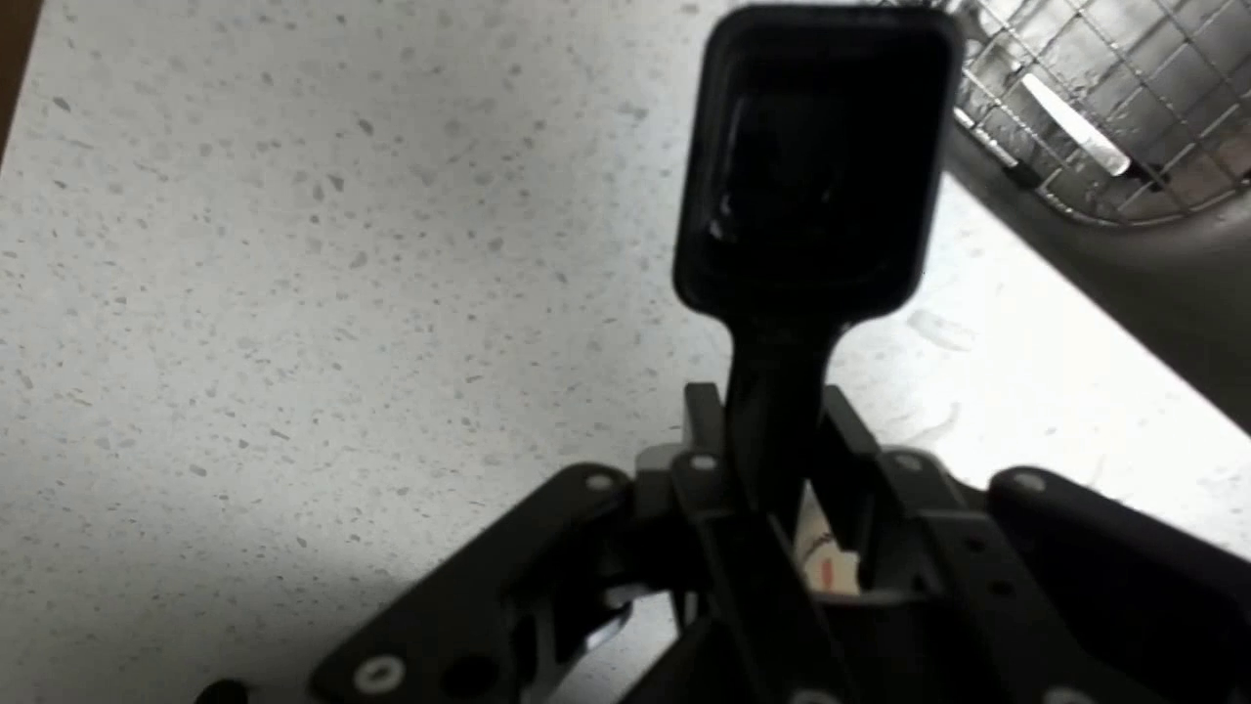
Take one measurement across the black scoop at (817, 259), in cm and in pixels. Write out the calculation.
Physical size ≈ 4.4 cm
Edges: (678, 236), (919, 276)
Apparent size = sqrt((919 - 678)^2 + (276 - 236)^2) = 244 px
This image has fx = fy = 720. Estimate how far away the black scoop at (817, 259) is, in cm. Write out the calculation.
Depth = focal length * physical size / apparent size = 720 * 4.4 / 244 = 13.0 cm
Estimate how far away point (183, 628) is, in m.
0.280
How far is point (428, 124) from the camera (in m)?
0.174
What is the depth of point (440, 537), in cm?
25.5
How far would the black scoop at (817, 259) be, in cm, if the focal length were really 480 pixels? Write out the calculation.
Depth = focal length * physical size / apparent size = 480 * 4.4 / 244 = 8.7 cm
